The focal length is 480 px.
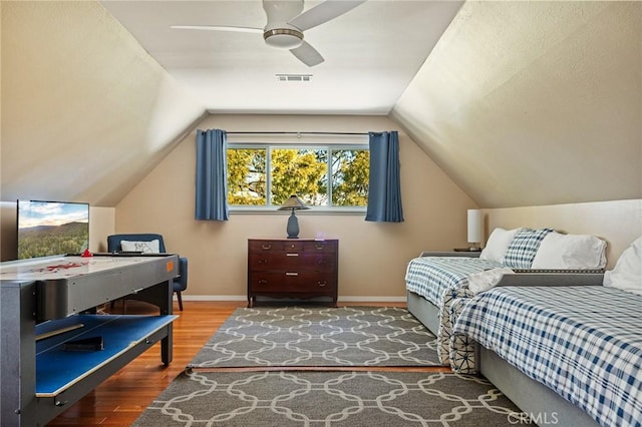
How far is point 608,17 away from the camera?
211 cm

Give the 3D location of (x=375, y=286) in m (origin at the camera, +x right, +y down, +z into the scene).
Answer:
(0.67, 0.89, 5.84)

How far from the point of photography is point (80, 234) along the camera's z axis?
13.5 feet

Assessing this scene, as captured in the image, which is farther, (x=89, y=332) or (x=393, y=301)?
(x=393, y=301)

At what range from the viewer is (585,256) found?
130 inches

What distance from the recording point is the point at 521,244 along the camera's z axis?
160 inches

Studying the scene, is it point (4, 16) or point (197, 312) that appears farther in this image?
point (197, 312)

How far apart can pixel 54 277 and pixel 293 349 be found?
1.96m

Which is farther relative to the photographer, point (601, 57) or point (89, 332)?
point (89, 332)

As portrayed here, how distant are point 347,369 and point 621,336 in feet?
5.90

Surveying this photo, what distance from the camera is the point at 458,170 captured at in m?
5.32

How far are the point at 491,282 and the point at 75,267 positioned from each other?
2.42m

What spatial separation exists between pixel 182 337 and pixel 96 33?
241 cm

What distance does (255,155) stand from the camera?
602 cm

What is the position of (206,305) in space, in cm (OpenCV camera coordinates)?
(-132, 106, 550)

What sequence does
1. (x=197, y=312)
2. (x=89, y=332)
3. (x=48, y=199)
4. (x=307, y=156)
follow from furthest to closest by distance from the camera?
(x=307, y=156), (x=197, y=312), (x=48, y=199), (x=89, y=332)

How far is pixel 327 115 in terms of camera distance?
5859 millimetres

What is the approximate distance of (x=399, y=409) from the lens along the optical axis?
8.16ft

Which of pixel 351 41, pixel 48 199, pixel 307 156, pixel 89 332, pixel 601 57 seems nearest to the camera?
pixel 601 57

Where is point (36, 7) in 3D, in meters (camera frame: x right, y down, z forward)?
(-1.46, -1.06, 2.44)

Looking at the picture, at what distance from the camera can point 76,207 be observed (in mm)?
4078

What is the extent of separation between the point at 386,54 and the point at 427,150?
223 centimetres

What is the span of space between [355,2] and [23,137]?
238 centimetres
